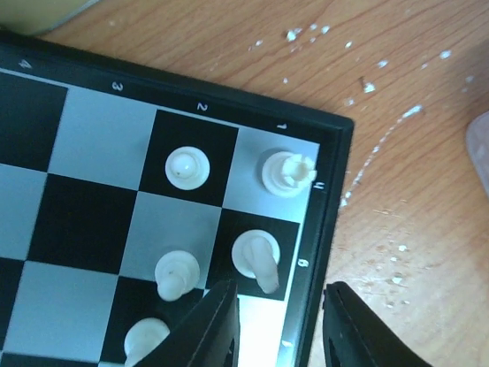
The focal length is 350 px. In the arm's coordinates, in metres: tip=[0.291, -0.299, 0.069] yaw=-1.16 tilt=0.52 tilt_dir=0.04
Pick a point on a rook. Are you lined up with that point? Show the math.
Rook: at (288, 173)
Going straight down, the gripper lands at: (272, 288)
Offset right in the picture ≈ 0.005 m
Offset up in the picture ≈ 0.037 m
Picture right, in the arm's axes = (cos(yaw), sin(yaw)) = (cos(-1.16), sin(-1.16)) = (0.399, -0.917)
Picture up, in the arm's axes = (-sin(yaw), cos(yaw)) = (0.917, 0.399)
Move = offset right × picture right + offset up × picture up = 0.005 × (0.399, -0.917) + 0.037 × (0.917, 0.399) = (0.036, 0.010) m
Goal = tip + move = (0.291, -0.299) + (0.036, 0.010) = (0.327, -0.289) m
Length of the move = √(0.036² + 0.010²) = 0.037 m
Lined up (within 0.02 m)? 0.037 ≥ 0.02, so no
